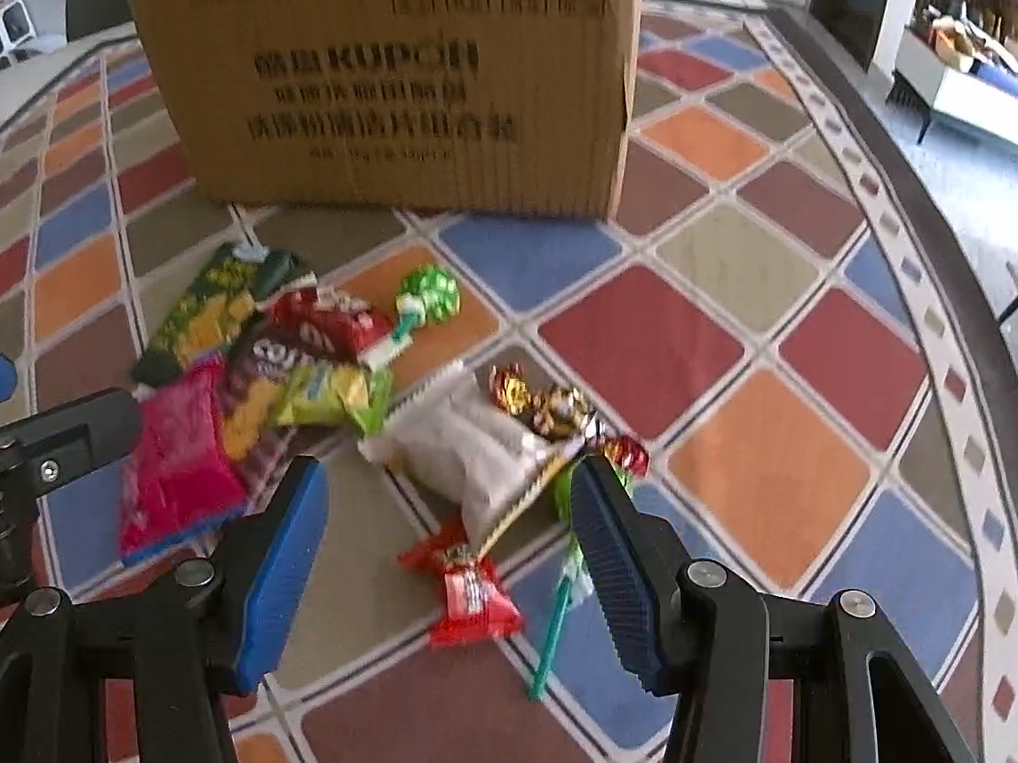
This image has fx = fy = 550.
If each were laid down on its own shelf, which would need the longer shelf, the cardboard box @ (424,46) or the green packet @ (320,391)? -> the cardboard box
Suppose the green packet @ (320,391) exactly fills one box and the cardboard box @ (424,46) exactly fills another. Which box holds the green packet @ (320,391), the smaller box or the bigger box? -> the smaller box
